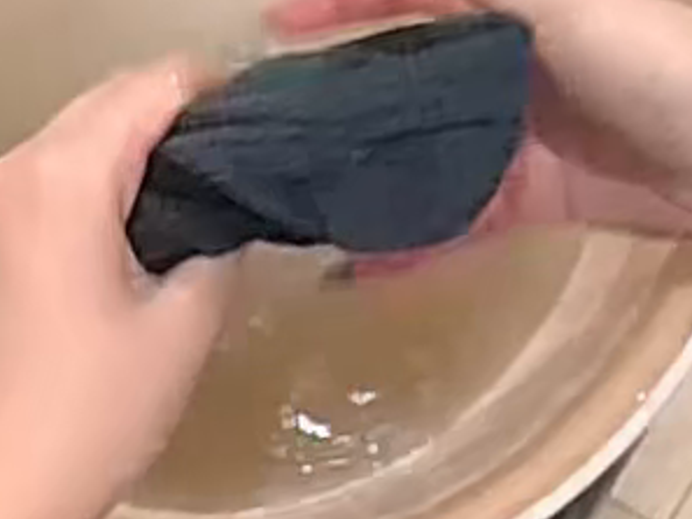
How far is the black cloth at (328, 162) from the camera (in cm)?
33.8
